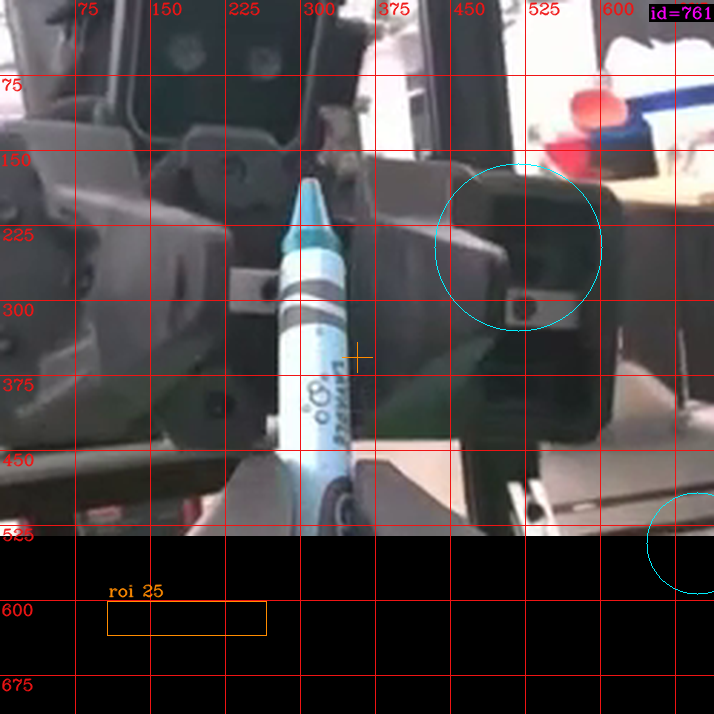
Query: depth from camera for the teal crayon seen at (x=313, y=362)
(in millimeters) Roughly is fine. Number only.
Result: 110
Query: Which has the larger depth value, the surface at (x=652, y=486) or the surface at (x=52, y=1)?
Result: surface at (x=652, y=486)
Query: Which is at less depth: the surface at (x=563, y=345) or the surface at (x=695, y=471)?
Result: surface at (x=563, y=345)
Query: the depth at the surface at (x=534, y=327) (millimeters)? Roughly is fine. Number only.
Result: 229
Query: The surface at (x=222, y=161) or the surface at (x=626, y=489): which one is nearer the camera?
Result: surface at (x=222, y=161)
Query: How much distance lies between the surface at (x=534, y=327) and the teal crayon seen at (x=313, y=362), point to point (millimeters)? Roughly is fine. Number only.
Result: 128
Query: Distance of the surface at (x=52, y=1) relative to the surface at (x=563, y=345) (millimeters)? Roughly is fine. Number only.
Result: 170
